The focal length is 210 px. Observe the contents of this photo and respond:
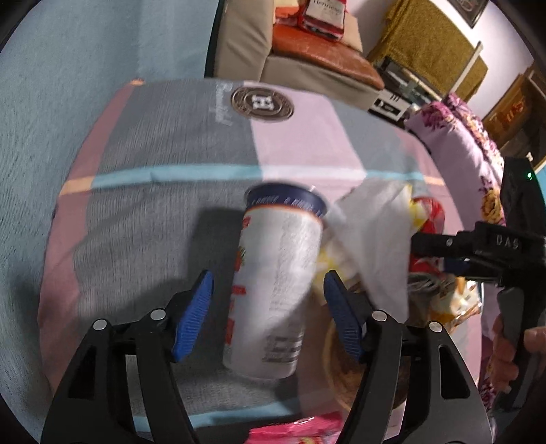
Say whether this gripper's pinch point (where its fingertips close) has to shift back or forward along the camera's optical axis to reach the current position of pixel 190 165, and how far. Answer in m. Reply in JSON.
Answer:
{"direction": "forward", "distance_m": 0.041}

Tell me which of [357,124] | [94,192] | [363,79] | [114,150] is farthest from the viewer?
[363,79]

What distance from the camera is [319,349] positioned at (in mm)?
134

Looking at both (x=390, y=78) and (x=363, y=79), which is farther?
(x=390, y=78)

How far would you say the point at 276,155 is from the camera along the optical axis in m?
0.203

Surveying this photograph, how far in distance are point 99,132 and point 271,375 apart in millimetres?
270

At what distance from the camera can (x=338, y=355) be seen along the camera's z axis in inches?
5.16

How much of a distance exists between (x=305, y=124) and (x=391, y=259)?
186 mm

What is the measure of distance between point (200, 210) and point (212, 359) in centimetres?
11.0

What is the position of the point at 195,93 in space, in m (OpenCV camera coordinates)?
(-0.091, -0.164, 0.219)

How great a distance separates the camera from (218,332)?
124mm

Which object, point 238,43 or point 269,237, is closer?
point 269,237

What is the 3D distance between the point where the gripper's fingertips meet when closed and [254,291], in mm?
27

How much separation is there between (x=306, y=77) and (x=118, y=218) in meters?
1.018

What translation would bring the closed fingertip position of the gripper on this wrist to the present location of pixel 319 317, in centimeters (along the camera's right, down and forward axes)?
(4.0, 3.8, 1.5)

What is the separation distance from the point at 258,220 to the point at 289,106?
20.7cm

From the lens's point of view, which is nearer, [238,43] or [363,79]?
[238,43]

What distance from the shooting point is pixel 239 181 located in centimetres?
17.7

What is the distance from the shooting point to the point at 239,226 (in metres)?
0.161

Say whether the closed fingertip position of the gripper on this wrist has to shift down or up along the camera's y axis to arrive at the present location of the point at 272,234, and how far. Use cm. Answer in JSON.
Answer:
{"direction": "up", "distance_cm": 2.8}

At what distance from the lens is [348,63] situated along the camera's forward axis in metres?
0.769

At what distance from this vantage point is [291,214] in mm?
114

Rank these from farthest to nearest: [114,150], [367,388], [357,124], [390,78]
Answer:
[390,78]
[357,124]
[114,150]
[367,388]

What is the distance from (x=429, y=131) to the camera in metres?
0.551

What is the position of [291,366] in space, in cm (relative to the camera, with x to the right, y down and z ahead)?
(1.4, 8.2, 9.9)

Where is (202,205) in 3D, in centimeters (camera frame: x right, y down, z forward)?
(-5.1, -1.4, 15.9)

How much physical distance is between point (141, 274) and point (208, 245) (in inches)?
2.14
